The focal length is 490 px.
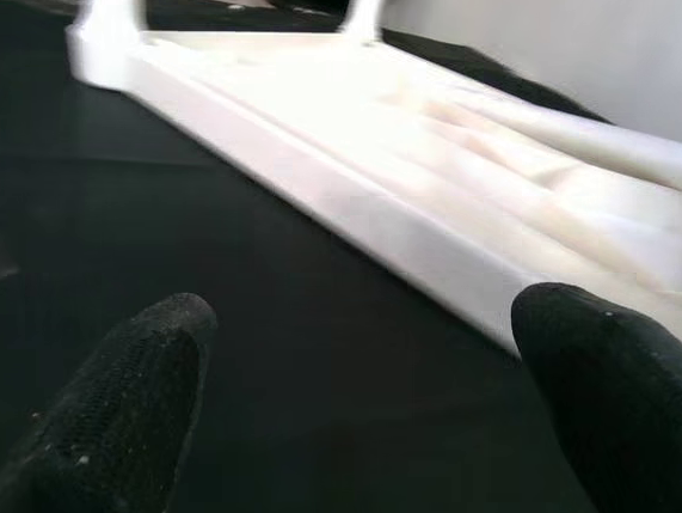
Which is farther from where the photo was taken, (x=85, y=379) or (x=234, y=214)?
(x=234, y=214)

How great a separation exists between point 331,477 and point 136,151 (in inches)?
8.82

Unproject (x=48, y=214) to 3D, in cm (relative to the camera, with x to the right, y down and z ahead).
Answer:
(-13.8, -2.0, 22.7)

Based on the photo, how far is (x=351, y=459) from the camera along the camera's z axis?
0.17 meters

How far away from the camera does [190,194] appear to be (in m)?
0.27

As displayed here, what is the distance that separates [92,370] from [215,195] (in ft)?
0.71

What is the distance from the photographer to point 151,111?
33.7 cm

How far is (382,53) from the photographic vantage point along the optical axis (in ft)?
1.62

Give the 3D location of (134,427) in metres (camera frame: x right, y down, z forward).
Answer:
(-0.028, 0.023, 0.065)

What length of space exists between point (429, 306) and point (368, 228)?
51mm

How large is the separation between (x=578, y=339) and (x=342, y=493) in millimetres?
106

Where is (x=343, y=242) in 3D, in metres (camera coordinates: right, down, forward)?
(0.001, -0.008, 0.273)

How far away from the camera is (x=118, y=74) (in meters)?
0.34

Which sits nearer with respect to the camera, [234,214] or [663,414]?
[663,414]

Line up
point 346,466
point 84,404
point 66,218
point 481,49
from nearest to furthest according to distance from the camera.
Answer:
1. point 84,404
2. point 346,466
3. point 66,218
4. point 481,49

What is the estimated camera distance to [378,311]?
23.4 cm

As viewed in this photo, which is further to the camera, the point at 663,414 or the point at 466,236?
the point at 466,236

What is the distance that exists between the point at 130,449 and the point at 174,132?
294mm

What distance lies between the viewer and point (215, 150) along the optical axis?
0.31 meters

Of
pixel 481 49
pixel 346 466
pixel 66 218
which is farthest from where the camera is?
pixel 481 49

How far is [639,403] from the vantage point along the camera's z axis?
0.07m

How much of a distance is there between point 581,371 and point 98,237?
211 mm

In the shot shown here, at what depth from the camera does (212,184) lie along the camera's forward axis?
285 mm
